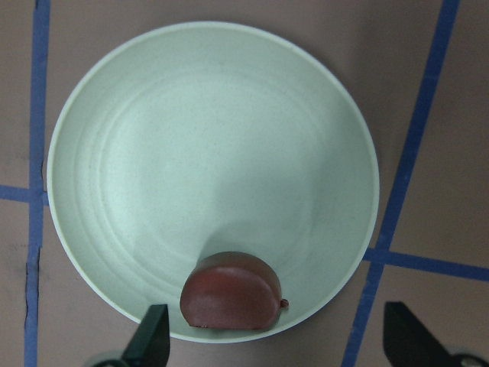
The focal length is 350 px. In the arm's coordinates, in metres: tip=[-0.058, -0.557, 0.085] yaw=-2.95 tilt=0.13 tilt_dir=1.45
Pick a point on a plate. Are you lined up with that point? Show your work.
Plate: pixel (208, 139)
Spot straight below the gripper: (269, 240)
Error right in the image ≈ -0.039 m
Error up in the image ≈ 0.070 m
Image right, in the arm's axes = (cos(yaw), sin(yaw)) = (cos(-2.95), sin(-2.95)) = (-0.982, -0.190)
Image up, in the arm's axes = (-sin(yaw), cos(yaw)) = (0.190, -0.982)
Move = error right * image right + error up * image up = -0.039 * (-0.982, -0.190) + 0.070 * (0.190, -0.982) = (0.052, -0.061) m
Target = tip + move = (-0.058, -0.557) + (0.052, -0.061) = (-0.006, -0.618) m
Distance to move = sqrt(0.052^2 + (-0.061)^2) = 0.080 m
Lined up (within 0.02 m)? 0.080 >= 0.02, so no
